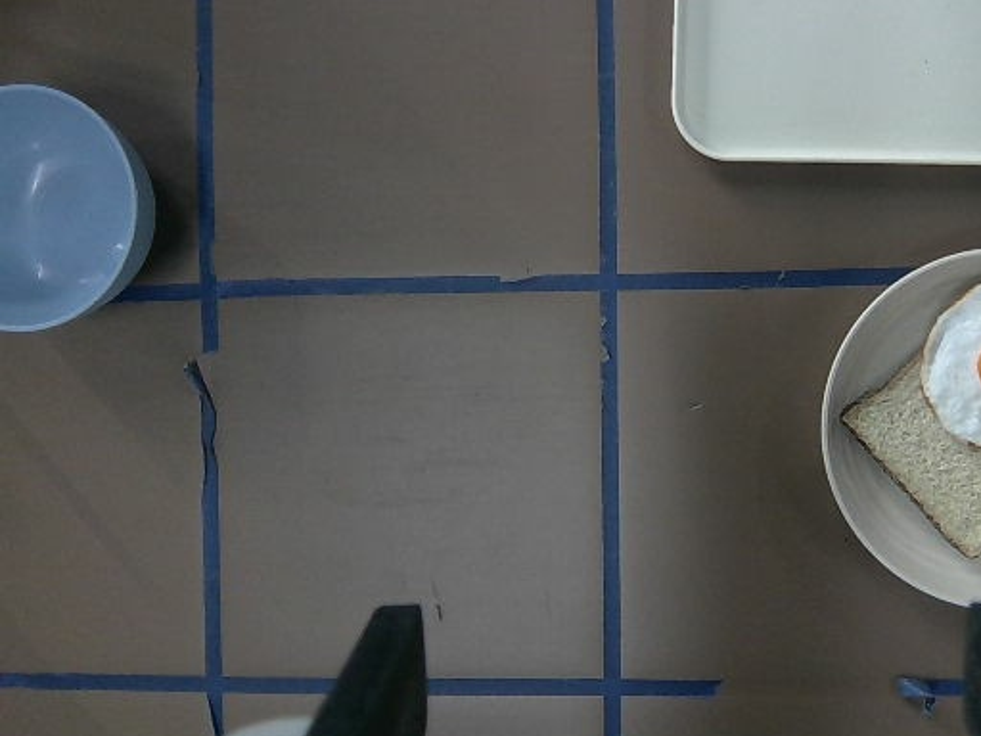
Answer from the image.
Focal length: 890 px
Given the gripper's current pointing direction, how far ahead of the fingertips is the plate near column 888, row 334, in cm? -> 34.3 cm
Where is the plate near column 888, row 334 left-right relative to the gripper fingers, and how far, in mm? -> right: 136 mm
